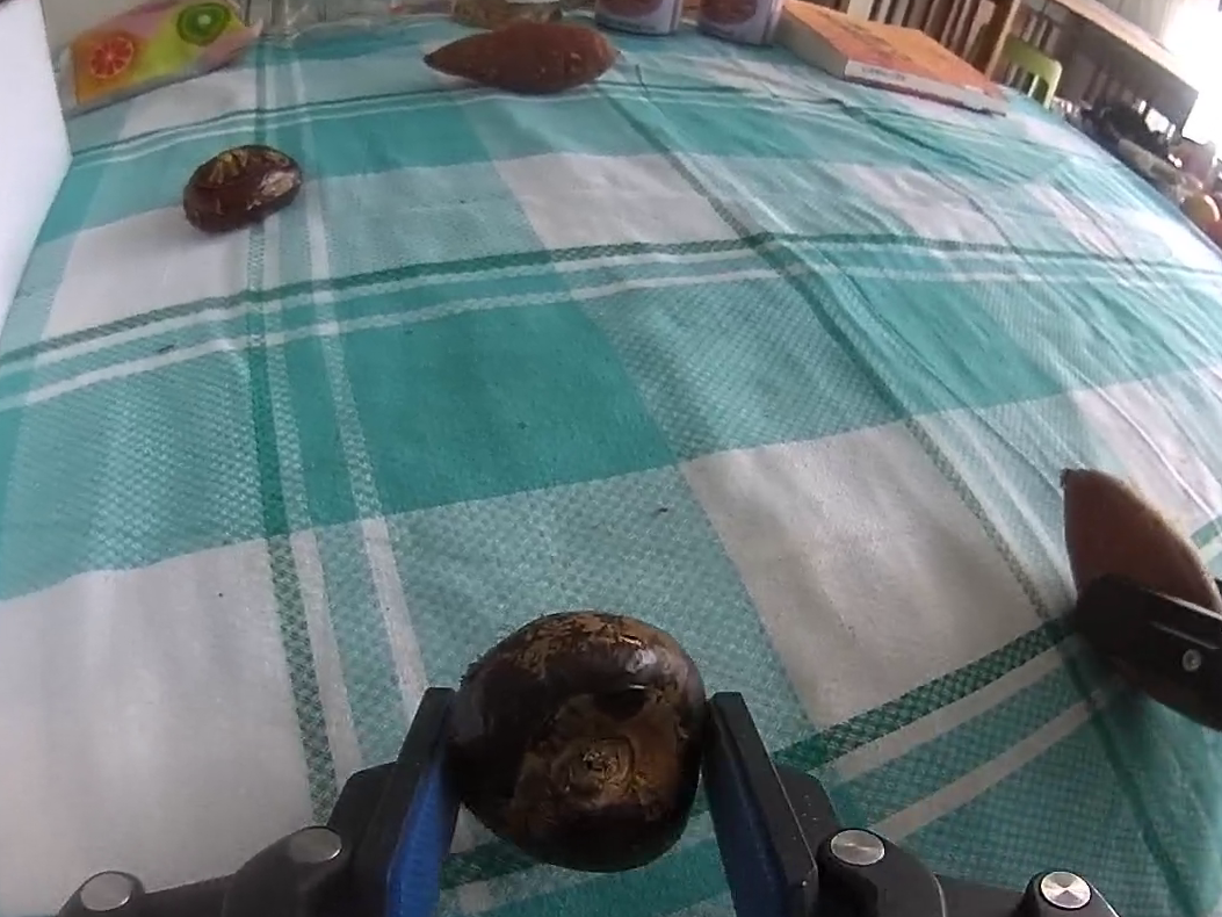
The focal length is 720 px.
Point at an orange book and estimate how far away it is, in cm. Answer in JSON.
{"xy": [894, 58], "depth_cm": 44.9}
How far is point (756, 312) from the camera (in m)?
0.224
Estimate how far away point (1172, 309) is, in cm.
32.1
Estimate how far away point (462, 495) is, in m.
0.166
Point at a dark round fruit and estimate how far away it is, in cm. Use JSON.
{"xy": [578, 723], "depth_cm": 10.0}
